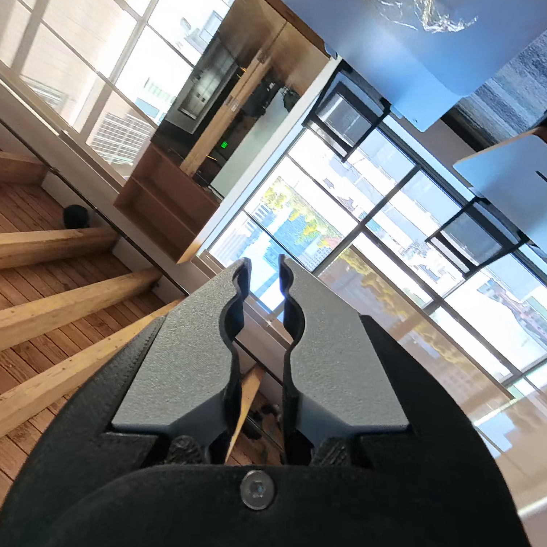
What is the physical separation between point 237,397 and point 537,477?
5.007 m

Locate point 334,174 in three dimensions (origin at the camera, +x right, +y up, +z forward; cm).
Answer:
(66.9, 109.4, 333.1)

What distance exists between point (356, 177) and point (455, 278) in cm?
156.3

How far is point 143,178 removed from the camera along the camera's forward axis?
326.4 cm

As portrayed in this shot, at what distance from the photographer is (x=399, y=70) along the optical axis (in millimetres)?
1360

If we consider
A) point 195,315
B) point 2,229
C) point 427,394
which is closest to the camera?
point 427,394

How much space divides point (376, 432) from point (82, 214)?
156.66 inches

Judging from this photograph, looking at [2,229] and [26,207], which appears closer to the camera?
[2,229]

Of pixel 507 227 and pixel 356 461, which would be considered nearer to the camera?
pixel 356 461

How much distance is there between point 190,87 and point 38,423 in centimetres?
295.2

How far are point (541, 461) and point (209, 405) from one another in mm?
4895

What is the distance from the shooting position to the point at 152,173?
3319 mm

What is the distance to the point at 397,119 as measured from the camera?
2.808 metres

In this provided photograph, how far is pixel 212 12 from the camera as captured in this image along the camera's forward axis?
10.721ft

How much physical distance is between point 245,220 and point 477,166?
250.8 cm

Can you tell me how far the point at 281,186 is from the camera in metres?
3.467

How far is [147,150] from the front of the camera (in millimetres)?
3026

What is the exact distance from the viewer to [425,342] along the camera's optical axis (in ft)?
11.267

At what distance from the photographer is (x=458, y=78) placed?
1.348 feet

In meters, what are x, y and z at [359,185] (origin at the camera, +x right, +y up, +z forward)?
(0.948, 0.956, 3.303)

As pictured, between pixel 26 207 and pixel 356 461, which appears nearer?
pixel 356 461

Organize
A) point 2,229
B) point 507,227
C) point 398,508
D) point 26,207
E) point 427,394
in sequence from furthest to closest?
point 26,207, point 2,229, point 507,227, point 427,394, point 398,508

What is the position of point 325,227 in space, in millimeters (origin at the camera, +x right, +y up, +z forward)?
(598, 523, 3449)
